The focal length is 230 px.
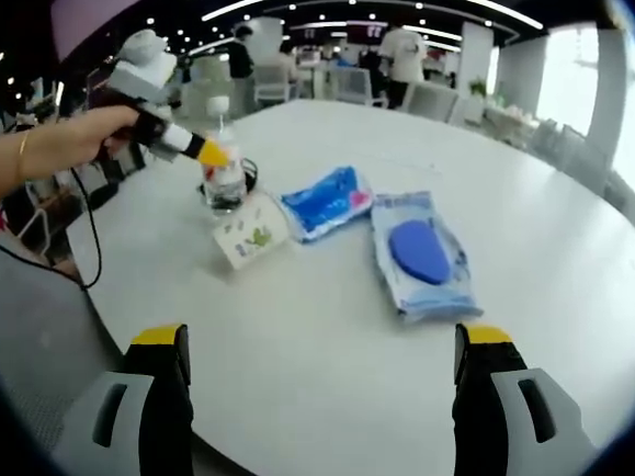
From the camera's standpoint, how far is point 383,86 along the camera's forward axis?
2.061 m

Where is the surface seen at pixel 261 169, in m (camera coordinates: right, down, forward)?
(-0.115, -0.140, 0.452)

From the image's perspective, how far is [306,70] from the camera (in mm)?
2871

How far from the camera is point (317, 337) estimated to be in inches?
8.11

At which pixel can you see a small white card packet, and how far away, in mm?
[250,237], 242 mm

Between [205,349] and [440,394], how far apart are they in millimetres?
223

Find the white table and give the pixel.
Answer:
[578,296]

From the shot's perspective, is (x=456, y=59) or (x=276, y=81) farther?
(x=456, y=59)

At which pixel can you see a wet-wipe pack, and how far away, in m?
[422, 259], 0.257 m

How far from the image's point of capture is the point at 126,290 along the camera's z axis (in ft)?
0.748

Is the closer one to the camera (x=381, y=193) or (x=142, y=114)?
(x=142, y=114)

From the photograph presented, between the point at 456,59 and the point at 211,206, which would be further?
the point at 456,59

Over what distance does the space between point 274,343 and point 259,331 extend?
20mm

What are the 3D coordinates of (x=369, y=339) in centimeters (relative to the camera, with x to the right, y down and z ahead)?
(4.8, 9.7, 20.2)

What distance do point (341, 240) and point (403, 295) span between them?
113 mm

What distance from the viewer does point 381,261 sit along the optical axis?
0.251m

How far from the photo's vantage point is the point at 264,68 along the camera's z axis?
2.332 meters

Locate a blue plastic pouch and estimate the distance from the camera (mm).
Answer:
(326, 202), 332 mm

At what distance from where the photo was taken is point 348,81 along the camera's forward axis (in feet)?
6.653

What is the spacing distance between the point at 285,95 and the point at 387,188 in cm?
280.7

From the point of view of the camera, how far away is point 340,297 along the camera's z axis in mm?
239
